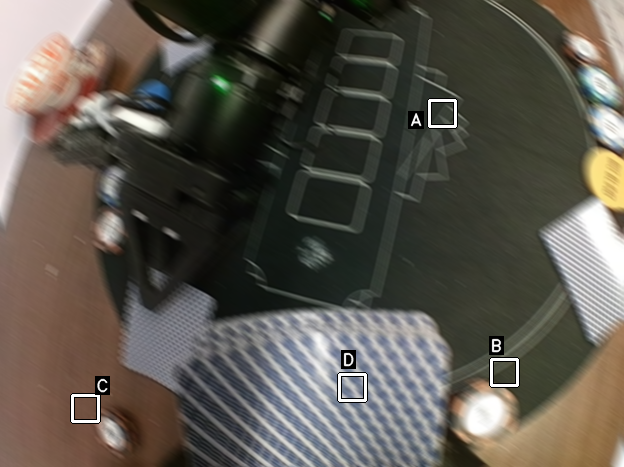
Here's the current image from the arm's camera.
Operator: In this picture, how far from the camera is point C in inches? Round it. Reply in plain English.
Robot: From the lens, point C is about 9 inches away.
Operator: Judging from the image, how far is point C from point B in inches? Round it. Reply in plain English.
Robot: The direct distance between point C and point B works out to 13 inches.
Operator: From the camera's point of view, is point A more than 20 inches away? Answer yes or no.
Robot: No
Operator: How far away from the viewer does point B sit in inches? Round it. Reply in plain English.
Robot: Along the camera's viewing axis, point B is 7 inches out.
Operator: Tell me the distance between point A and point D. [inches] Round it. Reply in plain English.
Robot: The Euclidean distance from point A to point D measures 8 inches.
